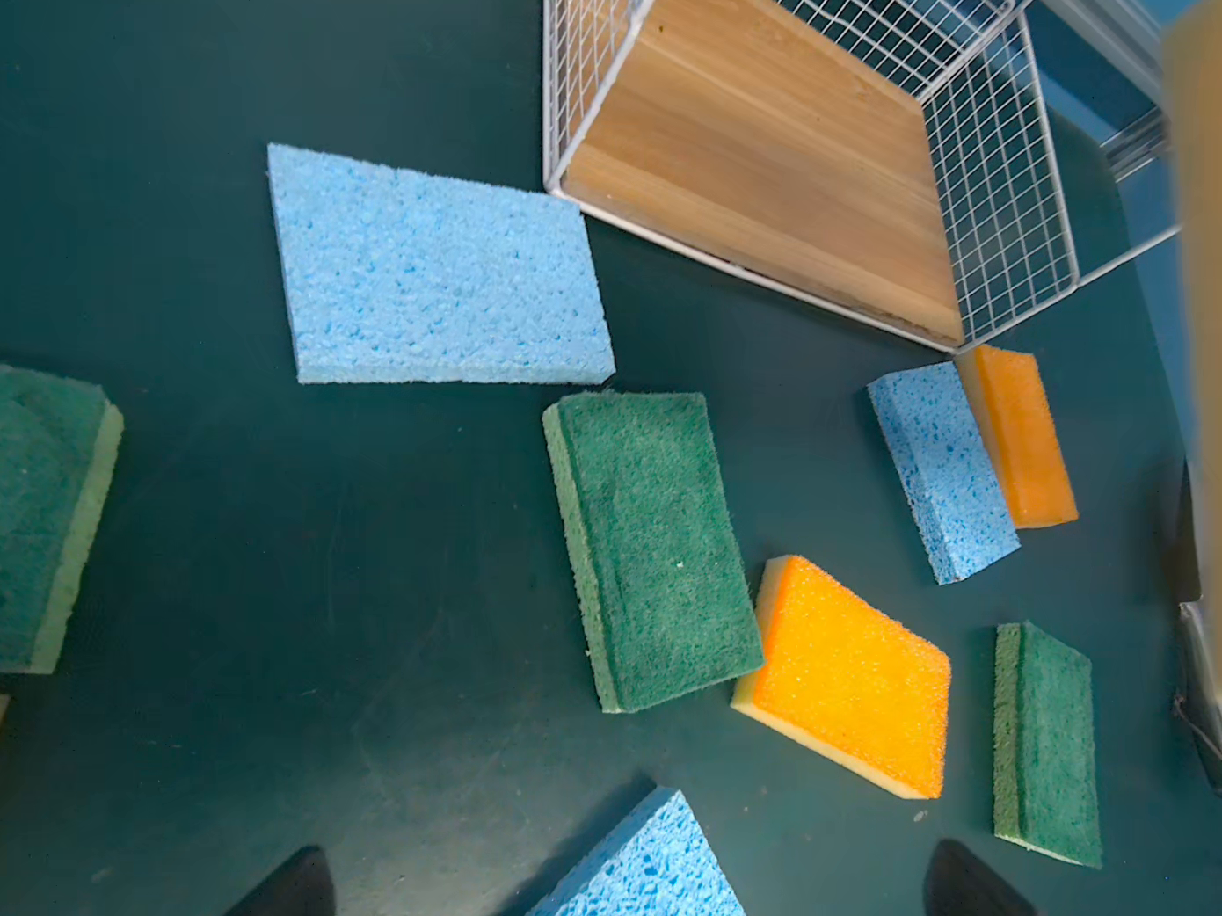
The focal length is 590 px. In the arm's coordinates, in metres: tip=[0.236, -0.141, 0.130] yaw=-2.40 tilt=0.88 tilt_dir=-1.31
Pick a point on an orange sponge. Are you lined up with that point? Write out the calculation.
Orange sponge: at (847, 688)
Spot straight below the gripper: (455, 763)
Offset right in the picture ~ 0.165 m
Offset up in the picture ~ 0.021 m
Picture right, in the arm's axes = (cos(yaw), sin(yaw)) = (cos(-2.40), sin(-2.40)) = (-0.737, -0.675)
Picture up, in the arm's axes = (-sin(yaw), cos(yaw)) = (0.675, -0.737)
Move = offset right * picture right + offset up * picture up = 0.165 * (-0.737, -0.675) + 0.021 * (0.675, -0.737) = (-0.107, -0.127) m
Target = tip + move = (0.236, -0.141) + (-0.107, -0.127) = (0.129, -0.268) m
Length of the move = sqrt((-0.107)**2 + (-0.127)**2) = 0.166 m
Lined up (within 0.02 m)? 0.166 >= 0.02, so no
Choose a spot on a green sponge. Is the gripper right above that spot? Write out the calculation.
Green sponge: at (631, 447)
Spot straight below the gripper: (455, 763)
Offset right in the picture ~ 0.053 m
Offset up in the picture ~ 0.106 m
Picture right, in the arm's axes = (cos(yaw), sin(yaw)) = (cos(-2.40), sin(-2.40)) = (-0.737, -0.675)
Picture up, in the arm's axes = (-sin(yaw), cos(yaw)) = (0.675, -0.737)
Move = offset right * picture right + offset up * picture up = 0.053 * (-0.737, -0.675) + 0.106 * (0.675, -0.737) = (0.032, -0.114) m
Target = tip + move = (0.236, -0.141) + (0.032, -0.114) = (0.268, -0.255) m
Length of the move = sqrt(0.032**2 + (-0.114)**2) = 0.118 m
Lined up (within 0.02 m)? 0.118 >= 0.02, so no
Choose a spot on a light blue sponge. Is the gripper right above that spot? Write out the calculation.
Light blue sponge: at (953, 490)
Spot straight below the gripper: (455, 763)
Offset right in the picture ~ 0.271 m
Offset up in the picture ~ 0.123 m
Picture right, in the arm's axes = (cos(yaw), sin(yaw)) = (cos(-2.40), sin(-2.40)) = (-0.737, -0.675)
Picture up, in the arm's axes = (-sin(yaw), cos(yaw)) = (0.675, -0.737)
Move = offset right * picture right + offset up * picture up = 0.271 * (-0.737, -0.675) + 0.123 * (0.675, -0.737) = (-0.117, -0.274) m
Target = tip + move = (0.236, -0.141) + (-0.117, -0.274) = (0.119, -0.415) m
Length of the move = sqrt((-0.117)**2 + (-0.274)**2) = 0.298 m
Lined up (within 0.02 m)? 0.298 >= 0.02, so no
